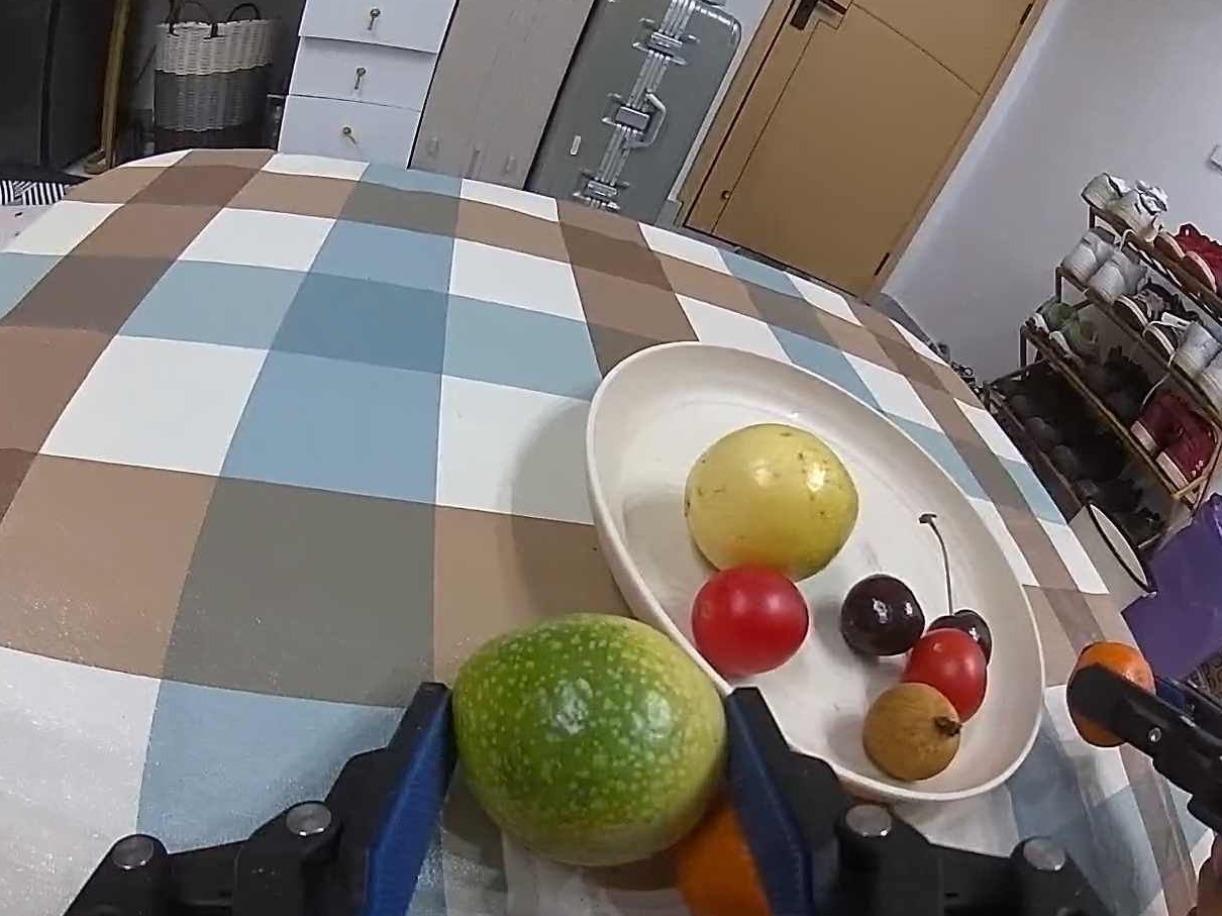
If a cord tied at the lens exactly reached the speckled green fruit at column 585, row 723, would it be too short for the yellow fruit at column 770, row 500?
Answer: Yes
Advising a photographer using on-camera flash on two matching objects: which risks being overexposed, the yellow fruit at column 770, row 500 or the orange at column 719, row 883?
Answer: The orange
